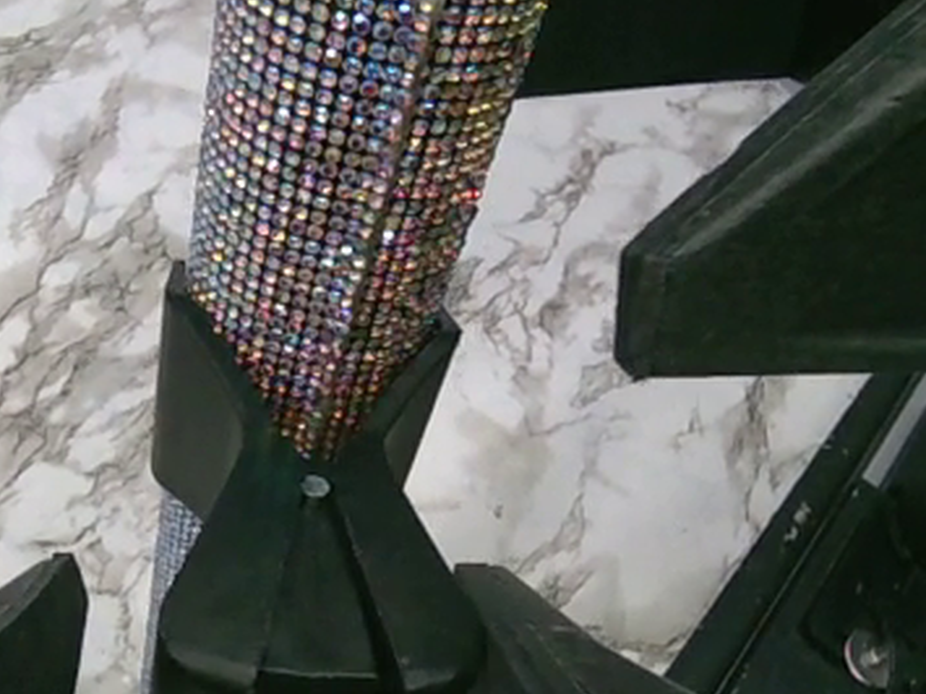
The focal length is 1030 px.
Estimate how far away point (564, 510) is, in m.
0.505
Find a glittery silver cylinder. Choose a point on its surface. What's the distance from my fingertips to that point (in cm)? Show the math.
Where the fingertips would meet: at (273, 590), depth ≈ 14.9 cm
Glittery silver cylinder: at (376, 16), depth ≈ 10.4 cm
Ahead = object depth − fingertip depth = 10.4 − 14.9 = -4.5 cm
Right of the fingertips ≈ 1.2 cm
Down from the fingertips ≈ -6.4 cm
Total distance = √(ahead² + right² + down²) = √((-4.5)² + 1.2² + (-6.4)²) = 7.9 cm
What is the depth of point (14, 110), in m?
0.549
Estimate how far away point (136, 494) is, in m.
0.463
